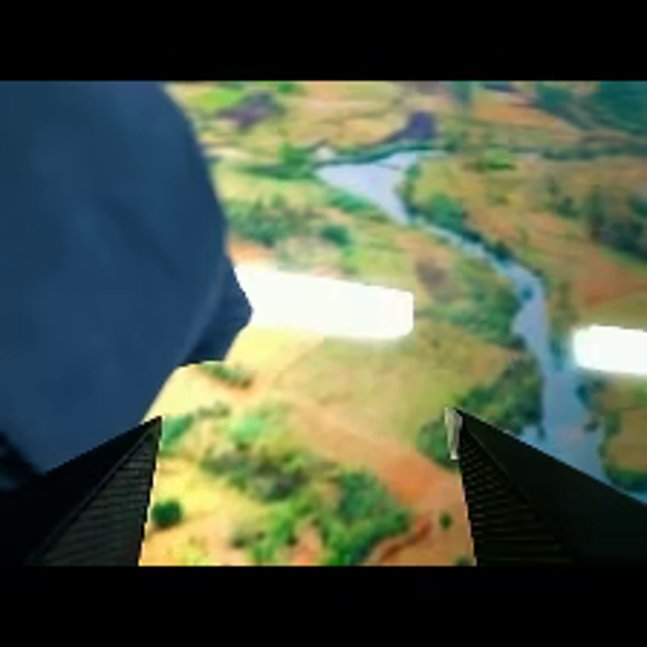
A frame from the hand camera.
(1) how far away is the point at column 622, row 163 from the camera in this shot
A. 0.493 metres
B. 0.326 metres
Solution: A
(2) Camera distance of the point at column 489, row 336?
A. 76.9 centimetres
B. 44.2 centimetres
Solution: B
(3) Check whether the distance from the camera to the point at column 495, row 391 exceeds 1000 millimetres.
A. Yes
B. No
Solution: B
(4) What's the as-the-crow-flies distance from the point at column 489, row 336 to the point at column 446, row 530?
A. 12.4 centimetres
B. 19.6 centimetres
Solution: A
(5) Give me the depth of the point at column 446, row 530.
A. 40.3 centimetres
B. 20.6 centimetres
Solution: A
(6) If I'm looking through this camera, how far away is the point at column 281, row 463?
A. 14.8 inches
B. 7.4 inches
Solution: A
